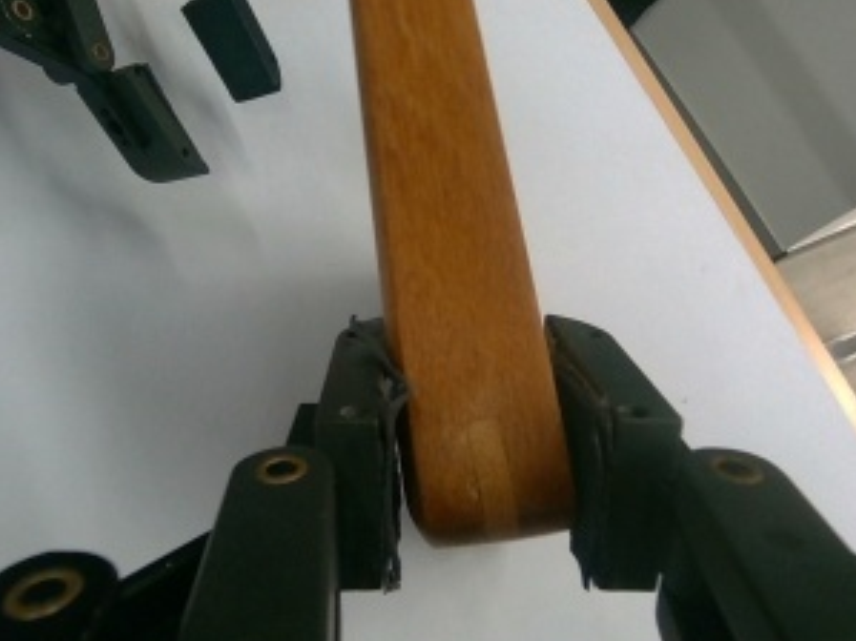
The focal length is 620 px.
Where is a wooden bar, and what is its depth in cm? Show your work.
Position in the image: (442, 233)
Edges: (382, 271), (524, 251)
Span in pixels = sqrt((524 - 382)**2 + (271 - 251)**2) = 143 px
Real span ~ 2.2 cm
Distance = focal length * real span / span in pixels = 620 * 2.2 / 143 = 9.5 cm
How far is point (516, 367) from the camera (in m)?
0.089
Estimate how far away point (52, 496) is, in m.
0.184
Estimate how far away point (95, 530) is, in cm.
18.6
